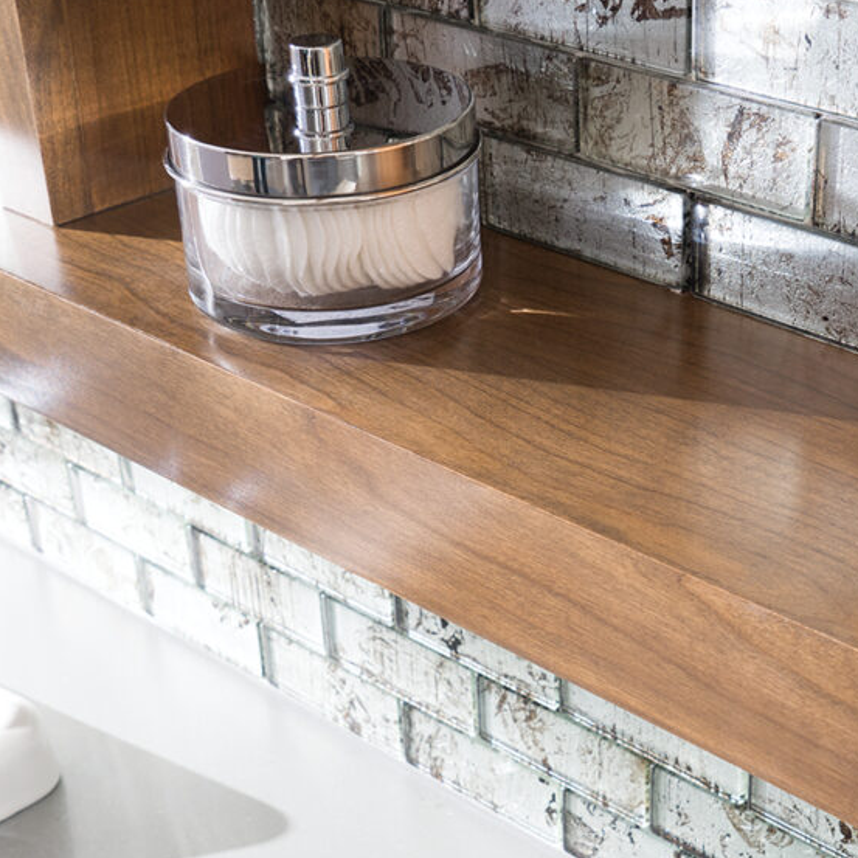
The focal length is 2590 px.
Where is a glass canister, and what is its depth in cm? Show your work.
Location: (328, 197)
Opposite edges: (171, 179), (477, 208)
Size in pixels = √((477 − 171)² + (208 − 179)²) = 307 px
Physical size ≈ 9.9 cm
Distance = focal length × physical size ÷ size in pixels = 2590 × 9.9 ÷ 307 = 83.5 cm
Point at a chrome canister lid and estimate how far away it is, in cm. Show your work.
Location: (323, 128)
Opposite edges: (171, 137), (477, 118)
Size in pixels = √((477 − 171)² + (137 − 118)²) = 307 px
Physical size ≈ 9.8 cm
Distance = focal length × physical size ÷ size in pixels = 2590 × 9.8 ÷ 307 = 82.7 cm
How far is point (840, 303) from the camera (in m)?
0.83
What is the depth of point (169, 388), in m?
0.86
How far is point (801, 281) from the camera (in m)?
0.83
